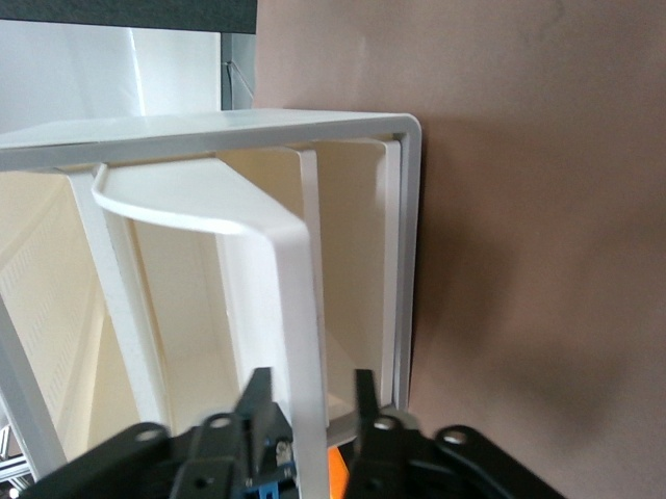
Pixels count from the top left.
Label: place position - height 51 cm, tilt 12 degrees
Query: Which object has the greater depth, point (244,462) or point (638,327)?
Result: Point (638,327)
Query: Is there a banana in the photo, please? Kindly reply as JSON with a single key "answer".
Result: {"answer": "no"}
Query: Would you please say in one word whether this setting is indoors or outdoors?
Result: Indoors
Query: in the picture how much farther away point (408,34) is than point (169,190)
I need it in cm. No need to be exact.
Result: Approx. 13 centimeters
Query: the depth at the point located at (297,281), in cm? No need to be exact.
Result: Approx. 13 centimeters
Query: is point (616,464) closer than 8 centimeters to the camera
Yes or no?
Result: No
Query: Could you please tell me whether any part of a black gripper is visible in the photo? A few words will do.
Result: Yes, it is visible.
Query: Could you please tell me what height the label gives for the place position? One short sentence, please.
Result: The label gives a height of 51 cm.
